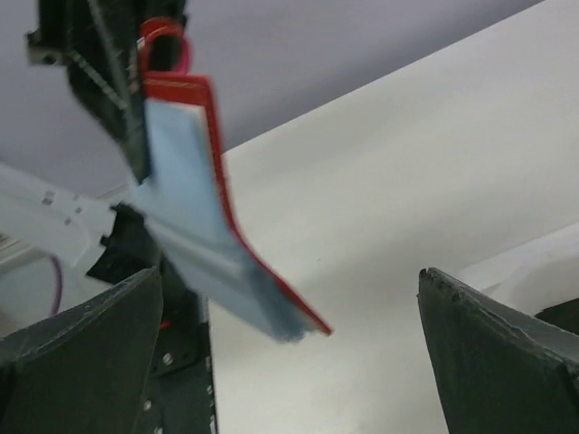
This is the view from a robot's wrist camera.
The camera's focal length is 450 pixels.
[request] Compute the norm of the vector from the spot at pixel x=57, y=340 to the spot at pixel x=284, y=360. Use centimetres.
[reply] Approximately 40.4 centimetres.
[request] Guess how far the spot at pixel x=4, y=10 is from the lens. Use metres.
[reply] Approximately 0.597 metres.
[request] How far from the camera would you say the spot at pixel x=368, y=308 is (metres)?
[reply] Approximately 0.467 metres.
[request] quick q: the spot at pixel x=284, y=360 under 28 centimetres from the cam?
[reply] No.
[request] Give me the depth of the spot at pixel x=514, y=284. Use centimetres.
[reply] Approximately 36.1 centimetres.
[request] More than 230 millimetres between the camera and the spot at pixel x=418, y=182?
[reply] Yes.
